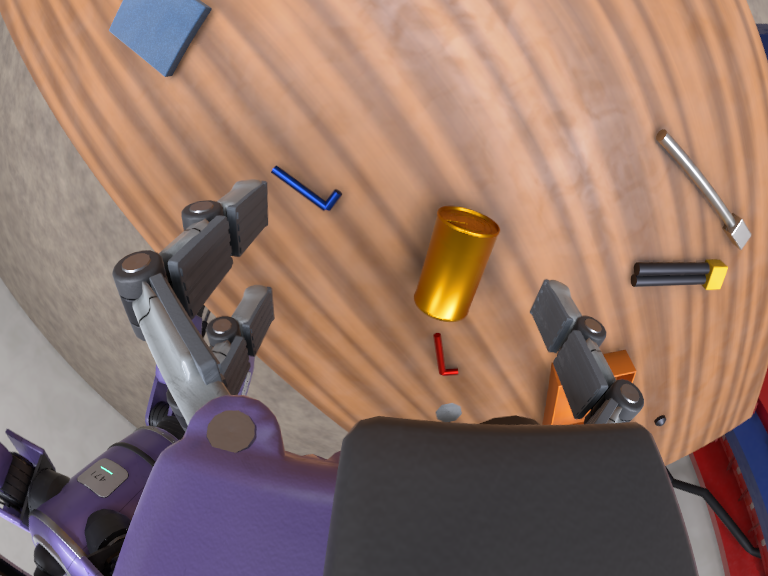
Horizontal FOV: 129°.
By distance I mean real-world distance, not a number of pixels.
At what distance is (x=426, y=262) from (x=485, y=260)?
5.7 centimetres

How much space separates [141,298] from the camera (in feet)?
0.23

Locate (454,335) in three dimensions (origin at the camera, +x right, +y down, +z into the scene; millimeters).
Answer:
(89, 60, 424)

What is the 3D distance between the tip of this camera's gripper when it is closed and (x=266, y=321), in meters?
0.07

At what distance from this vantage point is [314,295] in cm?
41.7

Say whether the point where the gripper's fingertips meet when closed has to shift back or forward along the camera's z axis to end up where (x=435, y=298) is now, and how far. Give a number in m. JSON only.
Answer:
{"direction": "forward", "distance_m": 0.173}

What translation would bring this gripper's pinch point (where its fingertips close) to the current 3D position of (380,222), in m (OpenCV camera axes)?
(-0.015, -0.063, 0.199)

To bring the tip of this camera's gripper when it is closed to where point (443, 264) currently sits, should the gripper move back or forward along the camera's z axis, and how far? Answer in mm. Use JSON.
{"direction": "forward", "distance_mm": 153}

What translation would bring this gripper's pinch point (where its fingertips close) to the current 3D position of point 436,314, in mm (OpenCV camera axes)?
(41, 32, 181)

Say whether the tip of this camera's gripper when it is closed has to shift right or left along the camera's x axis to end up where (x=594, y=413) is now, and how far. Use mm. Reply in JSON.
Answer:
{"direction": "right", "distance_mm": 66}

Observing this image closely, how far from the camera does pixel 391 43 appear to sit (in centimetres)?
25.1

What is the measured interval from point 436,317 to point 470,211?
0.11 m

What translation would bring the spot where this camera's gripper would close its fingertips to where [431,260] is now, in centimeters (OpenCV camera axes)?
(3.4, -2.0, 16.4)

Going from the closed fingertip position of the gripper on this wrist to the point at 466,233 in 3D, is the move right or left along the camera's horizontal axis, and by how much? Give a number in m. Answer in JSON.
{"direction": "right", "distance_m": 0.059}

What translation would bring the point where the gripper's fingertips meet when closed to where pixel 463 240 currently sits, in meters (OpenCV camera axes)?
(0.058, -0.035, 0.134)

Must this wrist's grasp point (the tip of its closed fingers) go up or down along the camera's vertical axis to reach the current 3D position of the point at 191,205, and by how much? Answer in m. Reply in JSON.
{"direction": "up", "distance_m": 0.022}

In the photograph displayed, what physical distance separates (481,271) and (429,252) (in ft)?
0.17

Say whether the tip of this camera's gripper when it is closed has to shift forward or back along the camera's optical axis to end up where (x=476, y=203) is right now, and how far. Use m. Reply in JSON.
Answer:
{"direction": "forward", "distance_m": 0.173}

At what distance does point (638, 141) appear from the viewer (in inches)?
10.13

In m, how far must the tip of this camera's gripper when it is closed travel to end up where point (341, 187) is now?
0.21
